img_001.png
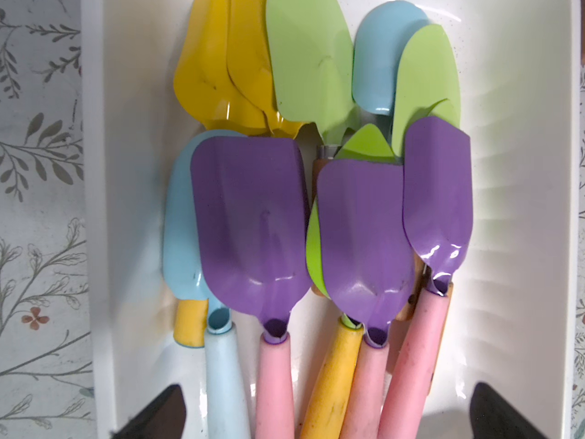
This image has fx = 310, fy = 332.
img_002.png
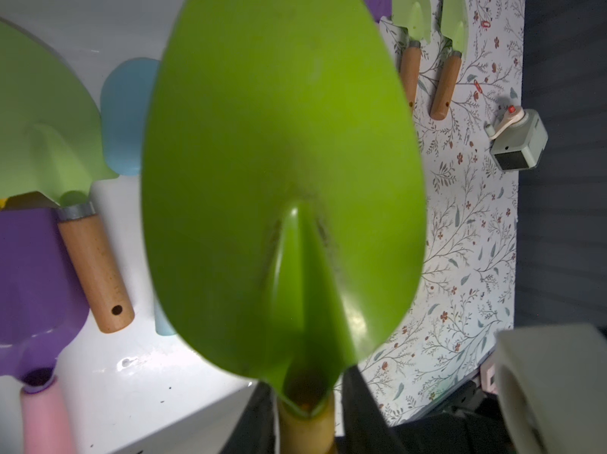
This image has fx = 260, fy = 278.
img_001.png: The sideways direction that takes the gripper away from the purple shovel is left.
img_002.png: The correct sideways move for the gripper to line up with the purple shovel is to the left.
